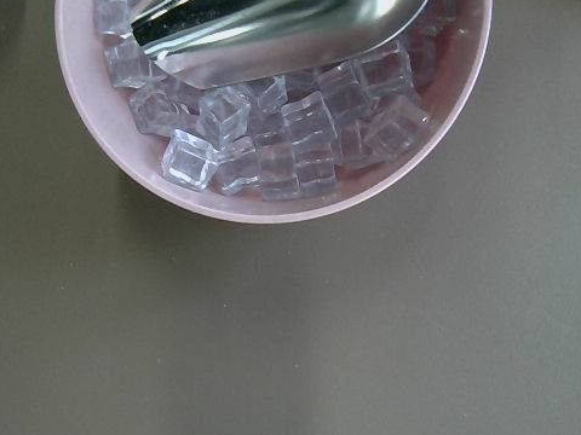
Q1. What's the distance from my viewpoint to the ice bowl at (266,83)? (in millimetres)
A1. 294 mm

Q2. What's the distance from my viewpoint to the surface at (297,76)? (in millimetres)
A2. 295 mm

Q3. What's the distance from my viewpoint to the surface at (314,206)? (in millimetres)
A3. 263 mm

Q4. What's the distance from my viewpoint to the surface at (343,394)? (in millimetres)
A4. 334 mm

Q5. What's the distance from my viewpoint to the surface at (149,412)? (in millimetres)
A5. 345 mm

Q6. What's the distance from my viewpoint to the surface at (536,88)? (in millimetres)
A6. 336 mm

